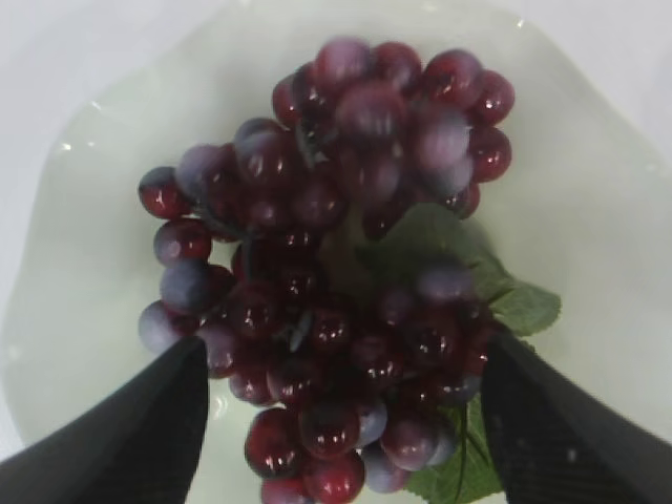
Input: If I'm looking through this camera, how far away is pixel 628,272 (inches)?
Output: About 8.4 inches from the camera.
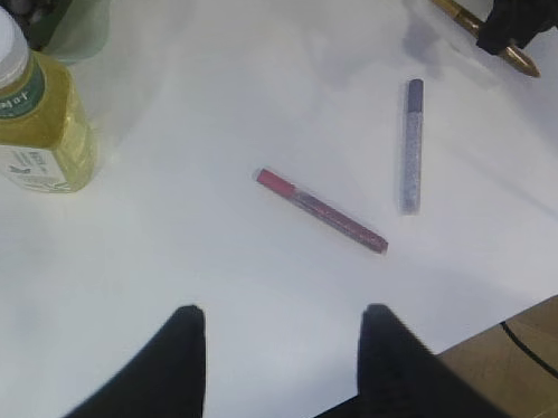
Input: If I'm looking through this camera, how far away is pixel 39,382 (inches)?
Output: About 16.4 inches from the camera.
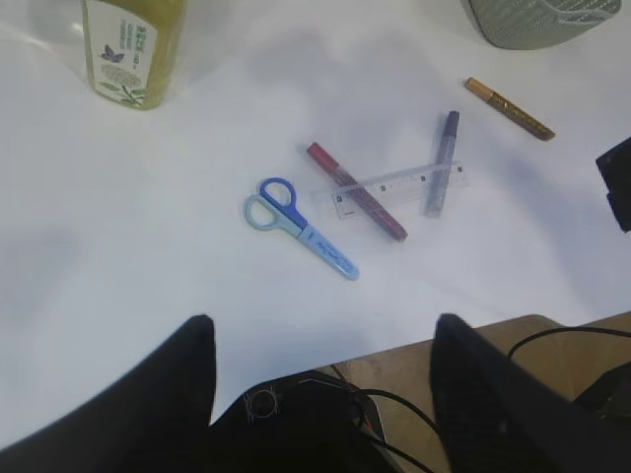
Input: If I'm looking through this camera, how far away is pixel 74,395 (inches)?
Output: About 13.6 inches from the camera.
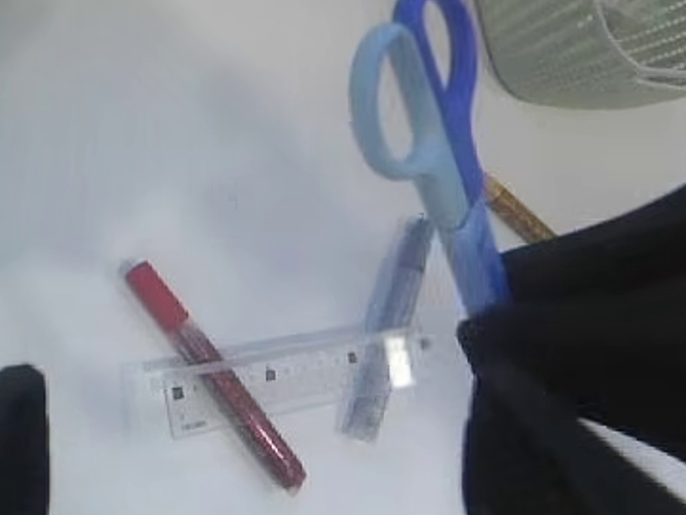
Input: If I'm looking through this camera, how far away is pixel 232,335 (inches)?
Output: About 17.9 inches from the camera.
